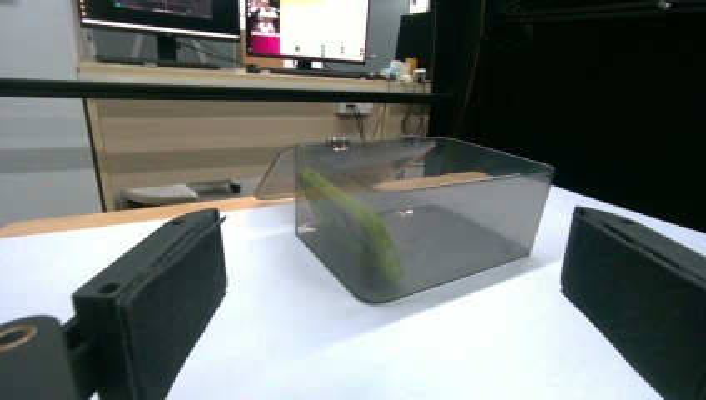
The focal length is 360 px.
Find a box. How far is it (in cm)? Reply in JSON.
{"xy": [465, 207], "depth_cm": 30.5}
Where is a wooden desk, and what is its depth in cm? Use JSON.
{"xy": [207, 132], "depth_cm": 137.7}
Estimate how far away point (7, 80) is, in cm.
81.2
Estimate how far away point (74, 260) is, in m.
0.319
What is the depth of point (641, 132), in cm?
116.0
